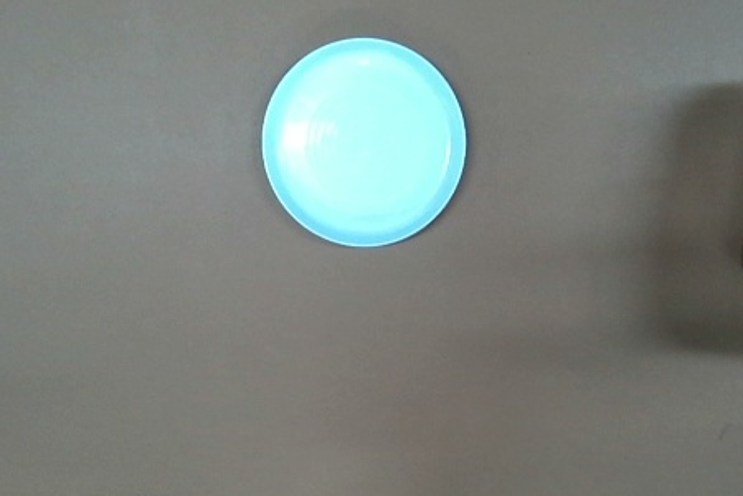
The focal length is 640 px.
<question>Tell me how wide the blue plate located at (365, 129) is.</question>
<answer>roughly 18.4cm</answer>
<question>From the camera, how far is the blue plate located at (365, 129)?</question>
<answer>roughly 59.0cm</answer>
